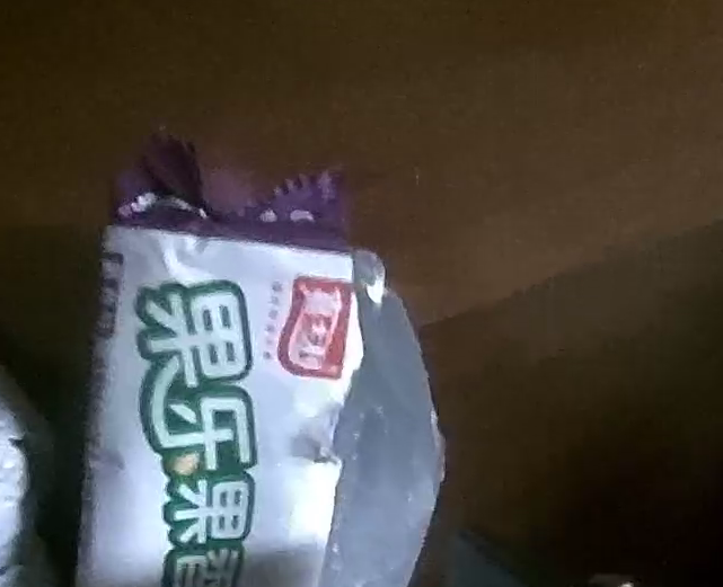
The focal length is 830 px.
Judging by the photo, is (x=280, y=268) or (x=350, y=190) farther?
(x=350, y=190)

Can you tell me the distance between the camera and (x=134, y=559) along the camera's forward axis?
157 millimetres

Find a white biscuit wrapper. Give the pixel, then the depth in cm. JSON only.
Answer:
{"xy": [229, 501], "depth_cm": 15.8}

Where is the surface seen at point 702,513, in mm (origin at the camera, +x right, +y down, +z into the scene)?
(100, 61, 224)

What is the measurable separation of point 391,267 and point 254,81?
5.9 centimetres

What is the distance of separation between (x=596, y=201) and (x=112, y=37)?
5.23 inches

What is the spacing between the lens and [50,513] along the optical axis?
18.1 centimetres

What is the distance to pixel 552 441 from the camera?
0.724 ft

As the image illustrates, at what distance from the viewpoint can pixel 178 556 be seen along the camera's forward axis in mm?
158

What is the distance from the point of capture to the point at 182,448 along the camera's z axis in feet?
0.514

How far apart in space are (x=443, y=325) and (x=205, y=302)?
0.080m

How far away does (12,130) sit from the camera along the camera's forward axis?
0.683 feet

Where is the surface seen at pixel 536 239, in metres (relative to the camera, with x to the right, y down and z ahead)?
(0.046, -0.014, 0.216)

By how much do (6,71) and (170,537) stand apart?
0.434ft

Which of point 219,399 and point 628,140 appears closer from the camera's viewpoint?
point 219,399

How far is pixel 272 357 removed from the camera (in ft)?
0.517

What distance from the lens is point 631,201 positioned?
0.216 meters

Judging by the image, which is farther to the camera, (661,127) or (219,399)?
(661,127)
